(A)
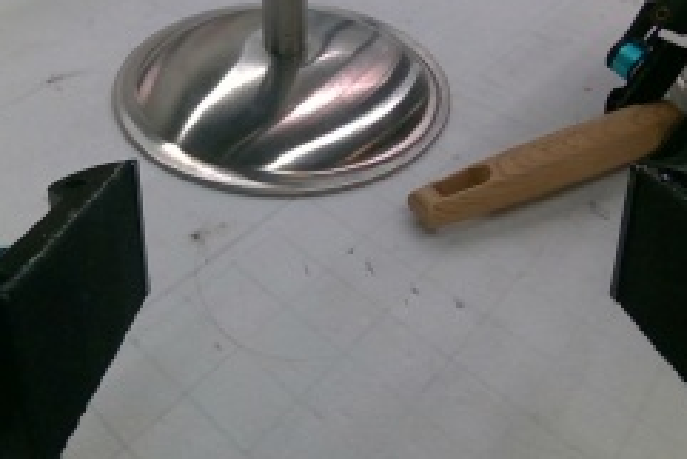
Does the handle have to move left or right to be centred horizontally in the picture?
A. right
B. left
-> B.
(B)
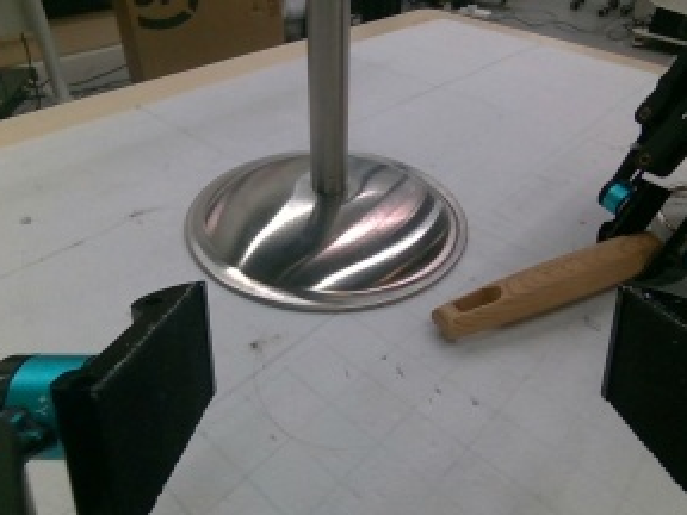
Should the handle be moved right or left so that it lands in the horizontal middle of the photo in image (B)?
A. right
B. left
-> B.
